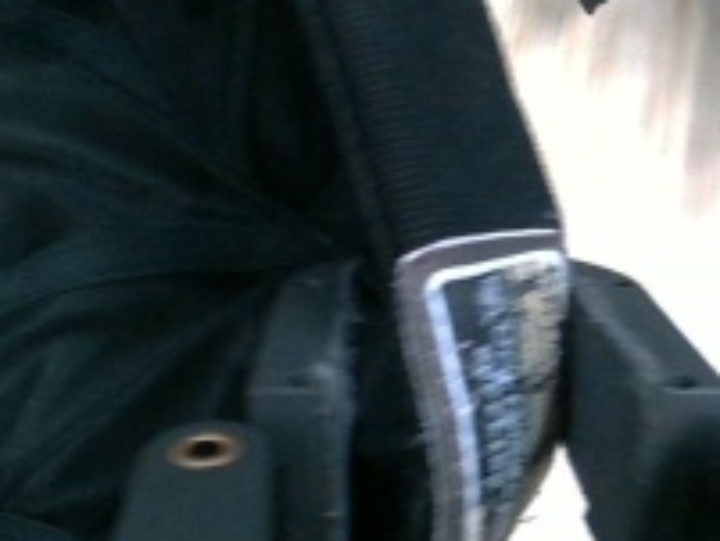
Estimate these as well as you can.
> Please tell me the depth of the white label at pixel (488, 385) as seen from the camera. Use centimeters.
about 8.1 cm
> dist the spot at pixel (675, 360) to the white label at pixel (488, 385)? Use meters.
about 0.019 m
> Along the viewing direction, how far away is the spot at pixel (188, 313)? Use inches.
about 8.1 in
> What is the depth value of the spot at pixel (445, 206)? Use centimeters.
about 7.8 cm
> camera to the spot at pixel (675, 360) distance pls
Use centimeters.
about 7.6 cm
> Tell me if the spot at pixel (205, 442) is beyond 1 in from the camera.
yes
